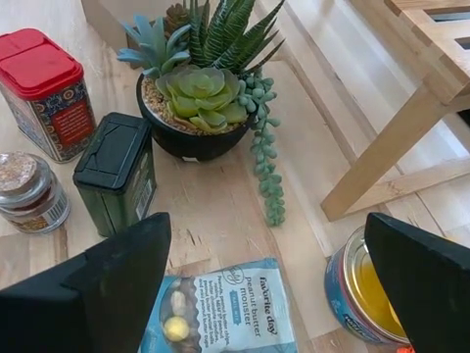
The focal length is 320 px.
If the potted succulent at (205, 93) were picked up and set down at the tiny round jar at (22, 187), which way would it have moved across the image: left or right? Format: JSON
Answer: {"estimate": "left"}
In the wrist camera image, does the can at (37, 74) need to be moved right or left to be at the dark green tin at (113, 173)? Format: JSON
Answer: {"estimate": "right"}
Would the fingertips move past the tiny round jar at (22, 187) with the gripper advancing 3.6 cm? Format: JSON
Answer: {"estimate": false}
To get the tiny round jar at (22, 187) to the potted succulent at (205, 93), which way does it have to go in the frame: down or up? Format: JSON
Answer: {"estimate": "up"}
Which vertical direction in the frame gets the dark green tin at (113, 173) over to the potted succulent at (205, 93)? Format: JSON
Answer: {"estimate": "up"}
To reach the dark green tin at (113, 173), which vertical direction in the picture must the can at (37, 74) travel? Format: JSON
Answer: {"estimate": "down"}
